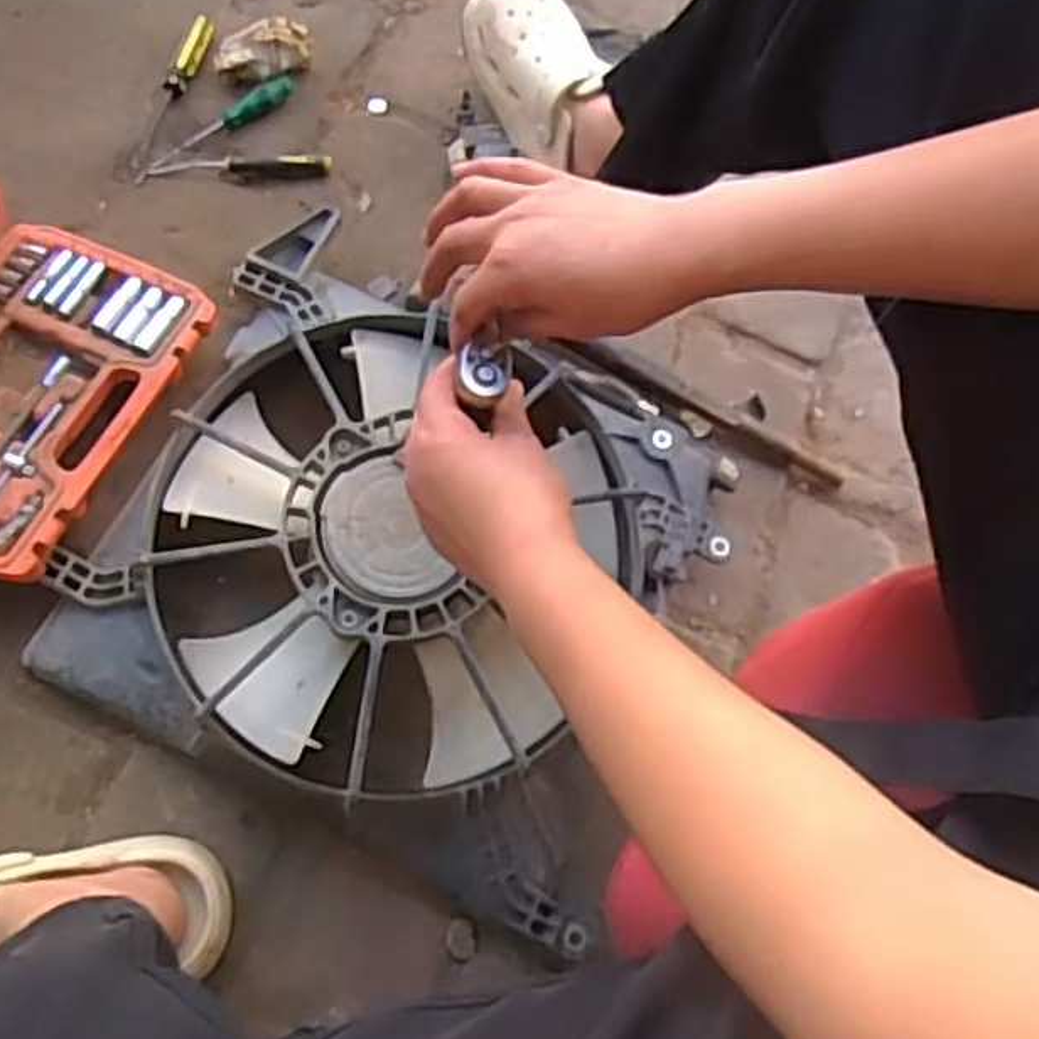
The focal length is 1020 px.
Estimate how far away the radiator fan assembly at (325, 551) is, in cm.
70.1
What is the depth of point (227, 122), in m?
0.880
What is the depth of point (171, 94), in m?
0.891
